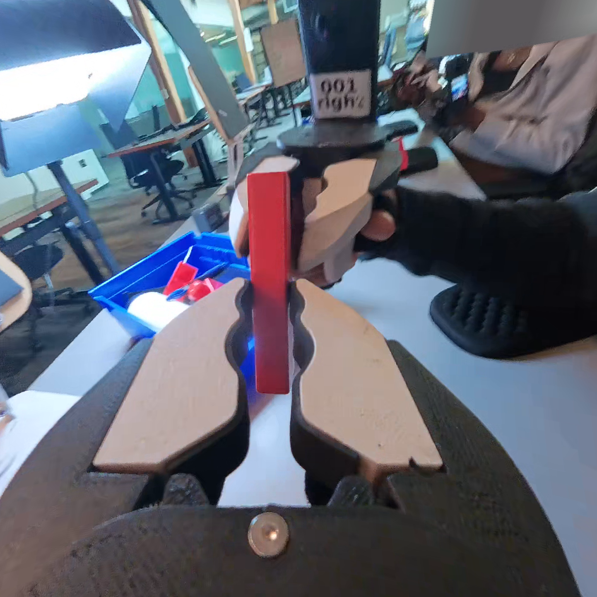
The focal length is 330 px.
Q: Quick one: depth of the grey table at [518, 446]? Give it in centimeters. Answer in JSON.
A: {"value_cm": 30.1}
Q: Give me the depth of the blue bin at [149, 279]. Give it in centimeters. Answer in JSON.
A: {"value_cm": 56.7}
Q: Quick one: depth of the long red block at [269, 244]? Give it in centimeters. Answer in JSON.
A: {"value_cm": 12.6}
